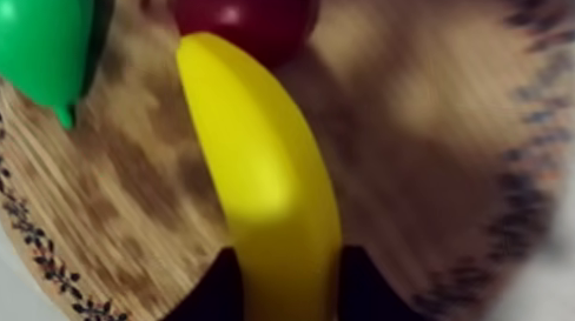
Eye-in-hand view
Can you tell how far the small red fruit at (245,2) is from the camera?
Approx. 13.6 centimetres.
Compute the depth of the banana at (265,179) in camera coordinates.
Approx. 11.2 centimetres.
What's the range from the camera to the point at (441,236)?
Approx. 16.9 centimetres.
Looking at this photo, is the point at (103,236) farther from the camera than the point at (27,31)? Return a boolean.
True
